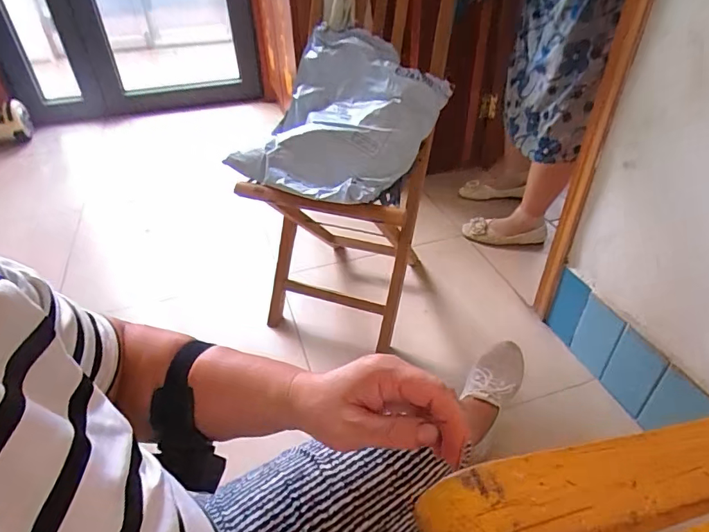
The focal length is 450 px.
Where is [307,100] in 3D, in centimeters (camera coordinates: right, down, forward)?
(-10.2, -35.7, 98.2)

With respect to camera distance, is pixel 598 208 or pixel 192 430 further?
pixel 598 208

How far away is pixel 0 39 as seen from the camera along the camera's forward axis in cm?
174.7

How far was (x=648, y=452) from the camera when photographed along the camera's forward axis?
0.288 meters

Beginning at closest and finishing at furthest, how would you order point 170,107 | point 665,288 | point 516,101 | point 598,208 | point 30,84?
point 665,288 < point 598,208 < point 516,101 < point 30,84 < point 170,107

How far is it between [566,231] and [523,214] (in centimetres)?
31.8

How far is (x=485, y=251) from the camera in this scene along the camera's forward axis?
1335 mm

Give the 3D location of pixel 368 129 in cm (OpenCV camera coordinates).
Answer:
(2.7, -25.6, 85.4)

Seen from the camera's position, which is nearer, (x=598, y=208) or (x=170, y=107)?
(x=598, y=208)

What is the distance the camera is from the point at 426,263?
4.239 feet

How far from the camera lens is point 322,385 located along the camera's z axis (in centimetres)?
32.7

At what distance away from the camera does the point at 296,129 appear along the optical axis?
0.895 meters

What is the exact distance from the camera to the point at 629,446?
291 mm

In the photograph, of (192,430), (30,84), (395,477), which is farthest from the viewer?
(30,84)

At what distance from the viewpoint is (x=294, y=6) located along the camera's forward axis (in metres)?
1.388

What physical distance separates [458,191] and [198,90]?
1367 mm

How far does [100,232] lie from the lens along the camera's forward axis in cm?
206.0

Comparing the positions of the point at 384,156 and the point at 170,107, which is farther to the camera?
the point at 170,107

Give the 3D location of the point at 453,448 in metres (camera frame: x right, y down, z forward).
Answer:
(0.068, 0.125, 0.313)

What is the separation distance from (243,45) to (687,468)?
2198 mm

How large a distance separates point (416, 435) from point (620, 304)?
74.4 cm

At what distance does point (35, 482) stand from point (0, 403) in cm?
4.2

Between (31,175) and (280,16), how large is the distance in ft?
4.238
